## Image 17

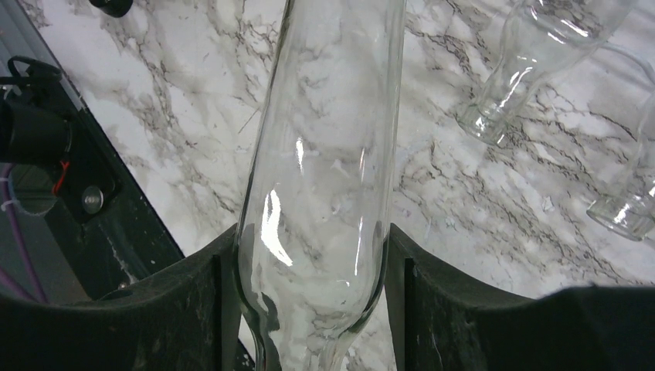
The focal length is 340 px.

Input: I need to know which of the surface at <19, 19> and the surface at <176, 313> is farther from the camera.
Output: The surface at <19, 19>.
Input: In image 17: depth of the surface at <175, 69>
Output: 13 inches.
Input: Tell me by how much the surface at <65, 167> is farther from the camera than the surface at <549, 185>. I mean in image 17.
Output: 5 inches.
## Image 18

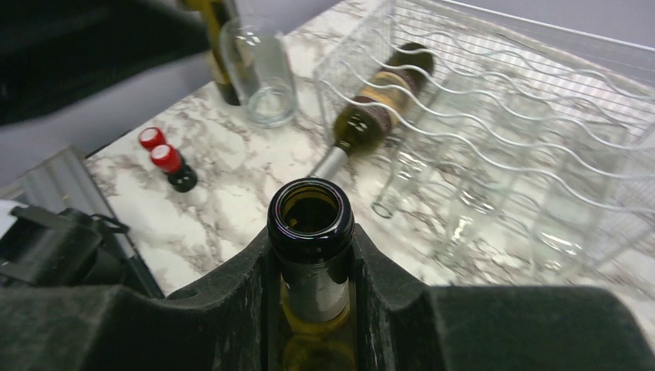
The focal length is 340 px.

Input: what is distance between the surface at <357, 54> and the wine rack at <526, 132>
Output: 11 inches.
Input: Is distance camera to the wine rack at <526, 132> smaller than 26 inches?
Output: Yes.
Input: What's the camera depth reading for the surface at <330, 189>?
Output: 4 inches.
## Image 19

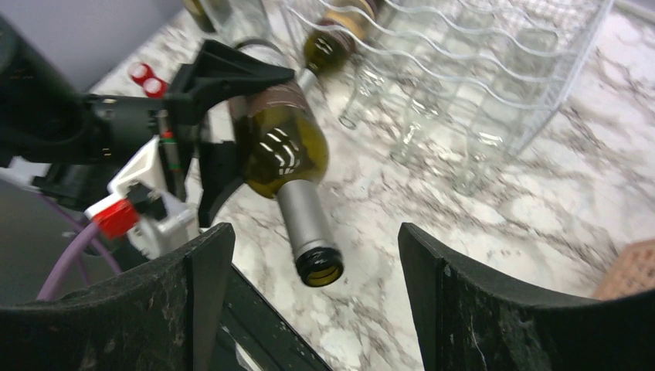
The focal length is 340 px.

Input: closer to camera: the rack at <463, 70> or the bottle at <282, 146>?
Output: The bottle.
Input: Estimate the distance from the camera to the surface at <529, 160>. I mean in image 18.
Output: 18 inches.
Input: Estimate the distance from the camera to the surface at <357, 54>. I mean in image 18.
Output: 18 inches.
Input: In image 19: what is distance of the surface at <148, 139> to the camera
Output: 10 inches.
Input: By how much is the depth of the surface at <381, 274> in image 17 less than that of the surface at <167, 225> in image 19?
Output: 3 inches.
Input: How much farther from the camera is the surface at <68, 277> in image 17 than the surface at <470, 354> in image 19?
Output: 12 inches.
